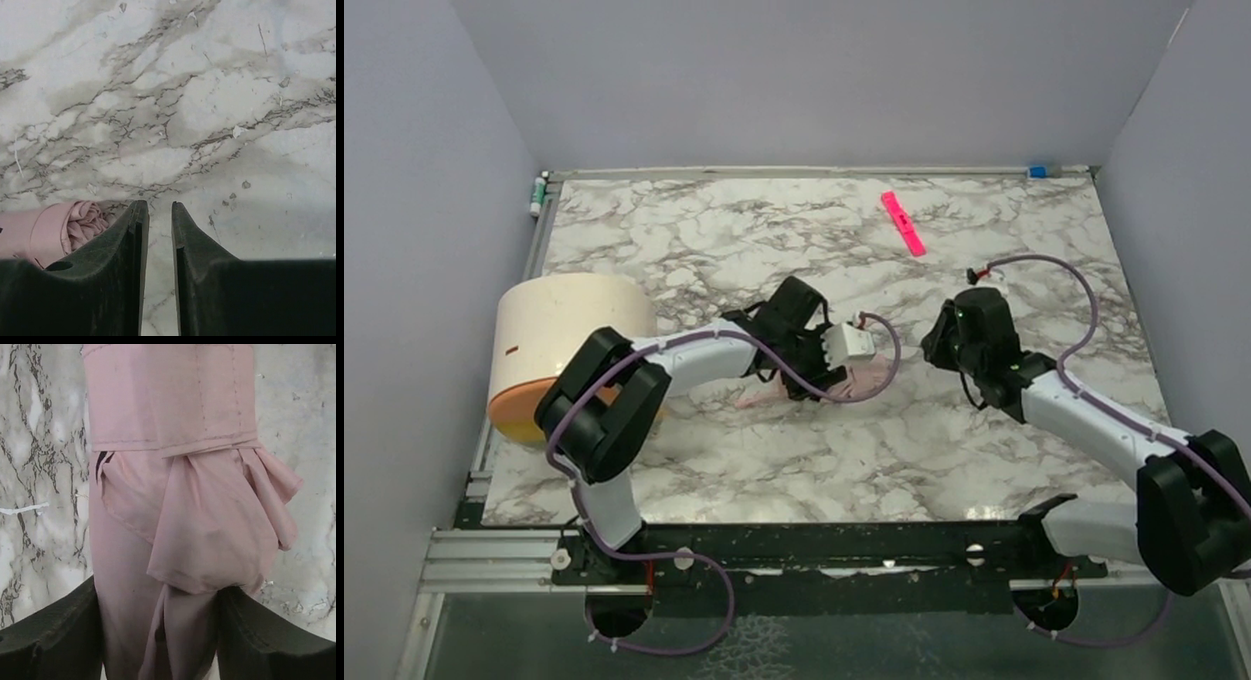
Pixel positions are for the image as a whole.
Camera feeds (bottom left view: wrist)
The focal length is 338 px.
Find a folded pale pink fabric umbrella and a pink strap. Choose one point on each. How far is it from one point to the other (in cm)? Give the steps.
Folded pale pink fabric umbrella: at (187, 522), depth ~ 10.0 cm
Pink strap: at (171, 444), depth ~ 9.9 cm
Offset in the image plane ~ 2.4 cm
Depth offset = 10.0 - 9.9 = 0.1 cm
Distance = sqrt(offset in the image plane**2 + depth offset**2) = sqrt(2.4**2 + 0.1**2) = 2.4 cm
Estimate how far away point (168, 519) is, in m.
0.100
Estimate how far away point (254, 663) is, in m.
0.071
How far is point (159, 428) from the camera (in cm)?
9.9
